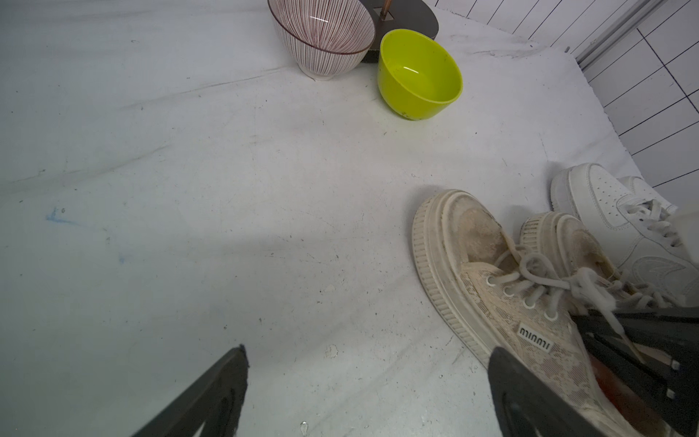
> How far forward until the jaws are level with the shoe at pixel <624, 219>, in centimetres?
20.7 centimetres in the pointing direction.
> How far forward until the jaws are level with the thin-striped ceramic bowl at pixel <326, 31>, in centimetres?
30.5 centimetres in the pointing direction.
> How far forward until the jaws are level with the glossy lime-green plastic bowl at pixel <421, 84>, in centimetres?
32.5 centimetres in the pointing direction.
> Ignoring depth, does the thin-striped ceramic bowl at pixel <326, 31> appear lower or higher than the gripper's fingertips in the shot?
In the shot, the thin-striped ceramic bowl at pixel <326, 31> appears higher than the gripper's fingertips.
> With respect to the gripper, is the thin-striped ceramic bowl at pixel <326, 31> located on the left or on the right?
Left for the thin-striped ceramic bowl at pixel <326, 31>.
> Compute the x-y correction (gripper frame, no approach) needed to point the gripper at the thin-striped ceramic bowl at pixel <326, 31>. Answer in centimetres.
Shift 4.0 centimetres left and 14.5 centimetres up.
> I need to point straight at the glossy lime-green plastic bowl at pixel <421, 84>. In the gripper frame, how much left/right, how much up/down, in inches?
You'd move 3.4 inches right and 3.6 inches up.
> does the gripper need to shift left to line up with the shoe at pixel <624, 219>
No.
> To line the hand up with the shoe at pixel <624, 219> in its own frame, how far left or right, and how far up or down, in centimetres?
Go 32.8 centimetres right and 4.9 centimetres down.
